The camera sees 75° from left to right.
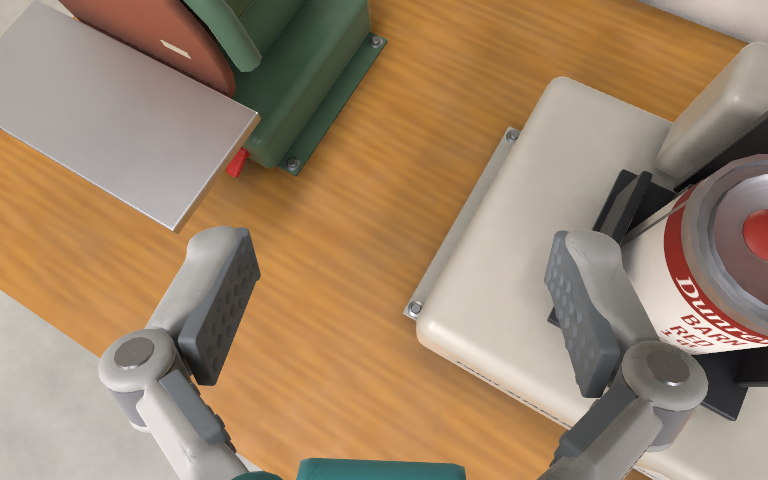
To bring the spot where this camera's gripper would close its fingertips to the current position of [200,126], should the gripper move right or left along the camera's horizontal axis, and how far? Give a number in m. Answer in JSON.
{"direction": "left", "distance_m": 0.169}

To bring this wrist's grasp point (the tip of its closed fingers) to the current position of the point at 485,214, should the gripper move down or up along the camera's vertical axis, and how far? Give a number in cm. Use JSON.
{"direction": "up", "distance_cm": 2.6}

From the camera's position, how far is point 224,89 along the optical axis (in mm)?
461

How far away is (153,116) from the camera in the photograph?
1.495ft

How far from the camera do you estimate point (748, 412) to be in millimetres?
395

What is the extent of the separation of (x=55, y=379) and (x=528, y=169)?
1.544 metres

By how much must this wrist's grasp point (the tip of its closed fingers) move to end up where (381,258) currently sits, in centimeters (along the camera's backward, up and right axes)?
(-44.5, -1.8, -0.7)

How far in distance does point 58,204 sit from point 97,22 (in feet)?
0.792

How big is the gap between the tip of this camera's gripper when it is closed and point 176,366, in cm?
5.5

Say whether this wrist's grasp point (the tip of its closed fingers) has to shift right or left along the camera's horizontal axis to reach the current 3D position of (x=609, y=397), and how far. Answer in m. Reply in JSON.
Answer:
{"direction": "right", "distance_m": 0.032}

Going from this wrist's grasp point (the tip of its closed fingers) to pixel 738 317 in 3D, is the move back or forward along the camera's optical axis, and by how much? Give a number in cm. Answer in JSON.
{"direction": "forward", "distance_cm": 15.2}

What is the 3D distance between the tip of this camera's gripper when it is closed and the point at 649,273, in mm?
270

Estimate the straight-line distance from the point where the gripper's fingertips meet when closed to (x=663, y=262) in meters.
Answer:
0.255

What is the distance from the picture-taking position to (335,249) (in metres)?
0.572

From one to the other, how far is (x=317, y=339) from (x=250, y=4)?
0.357m

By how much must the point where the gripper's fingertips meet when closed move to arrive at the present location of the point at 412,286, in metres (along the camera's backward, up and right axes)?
(-0.434, -0.049, 0.028)

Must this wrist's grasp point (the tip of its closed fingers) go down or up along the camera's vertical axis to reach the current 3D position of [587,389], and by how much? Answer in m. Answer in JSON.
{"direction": "down", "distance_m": 0.026}

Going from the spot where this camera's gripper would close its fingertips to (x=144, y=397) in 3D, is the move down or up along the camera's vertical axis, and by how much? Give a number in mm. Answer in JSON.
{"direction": "down", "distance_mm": 24}

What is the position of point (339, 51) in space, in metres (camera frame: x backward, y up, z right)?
(-0.599, 0.227, -0.054)

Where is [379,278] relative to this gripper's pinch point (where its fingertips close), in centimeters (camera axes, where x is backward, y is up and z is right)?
(-43.9, -4.1, -0.9)
